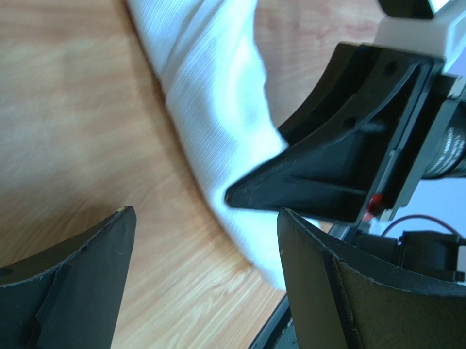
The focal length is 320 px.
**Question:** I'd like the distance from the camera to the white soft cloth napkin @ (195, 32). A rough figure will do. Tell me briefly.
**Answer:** 15 centimetres from the camera.

